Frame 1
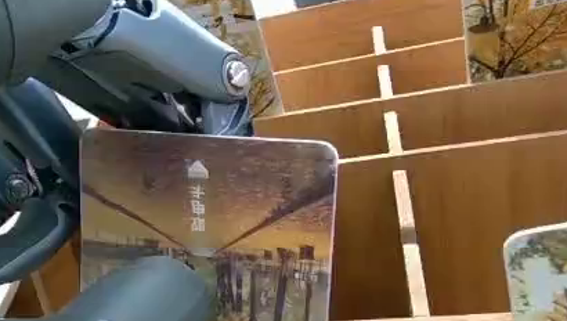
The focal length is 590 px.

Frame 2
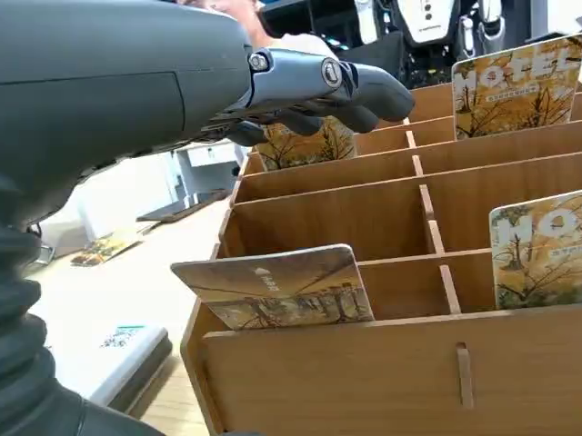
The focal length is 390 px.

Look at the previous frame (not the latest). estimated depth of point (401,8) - 296 mm
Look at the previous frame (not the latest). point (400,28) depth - 298 mm
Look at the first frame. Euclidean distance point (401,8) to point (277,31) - 61 mm
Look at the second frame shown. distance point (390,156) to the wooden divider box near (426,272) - 77 mm
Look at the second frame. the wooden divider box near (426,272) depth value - 149 mm
